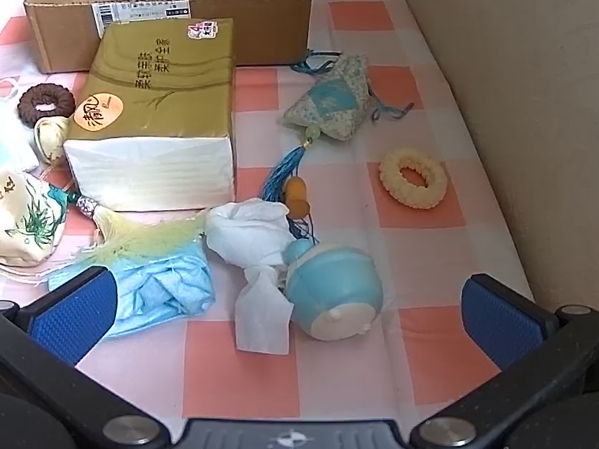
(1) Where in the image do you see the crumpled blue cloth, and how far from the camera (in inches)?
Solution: <159, 288>, 9.8 inches
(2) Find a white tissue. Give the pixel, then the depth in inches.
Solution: <253, 234>, 10.6 inches
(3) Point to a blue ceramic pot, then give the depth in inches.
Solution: <335, 295>, 9.2 inches
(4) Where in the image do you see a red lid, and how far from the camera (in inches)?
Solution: I don't see the red lid anywhere in the frame.
